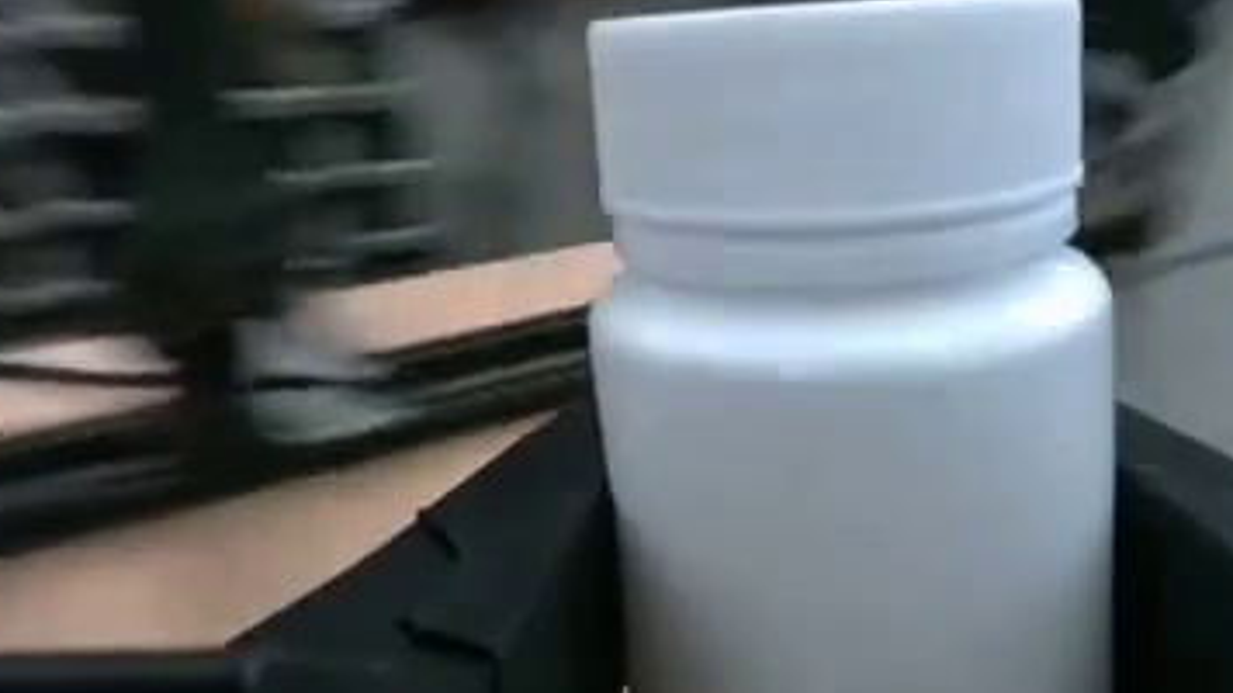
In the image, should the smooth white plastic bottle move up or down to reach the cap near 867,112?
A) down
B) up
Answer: B) up
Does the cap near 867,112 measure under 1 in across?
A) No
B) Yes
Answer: B) Yes
